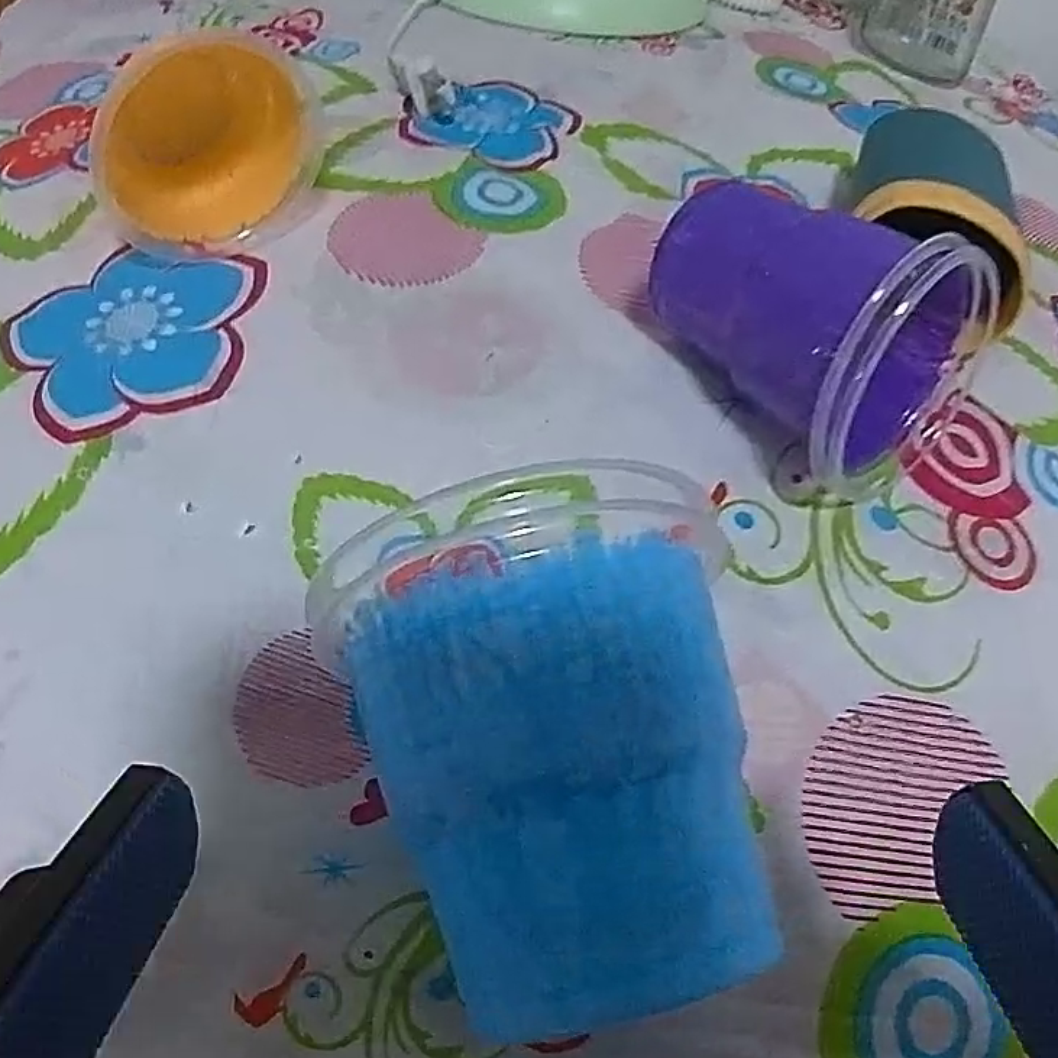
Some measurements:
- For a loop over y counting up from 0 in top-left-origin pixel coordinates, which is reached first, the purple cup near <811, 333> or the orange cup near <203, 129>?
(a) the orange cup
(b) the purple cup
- (a) the orange cup
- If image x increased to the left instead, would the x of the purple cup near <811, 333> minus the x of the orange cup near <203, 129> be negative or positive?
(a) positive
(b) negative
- (b) negative
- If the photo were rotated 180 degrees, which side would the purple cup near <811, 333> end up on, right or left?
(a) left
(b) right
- (a) left
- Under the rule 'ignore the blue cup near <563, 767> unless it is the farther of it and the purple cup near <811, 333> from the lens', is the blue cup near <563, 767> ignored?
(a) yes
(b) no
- (a) yes
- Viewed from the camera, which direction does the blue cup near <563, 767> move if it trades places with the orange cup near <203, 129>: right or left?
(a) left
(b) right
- (a) left
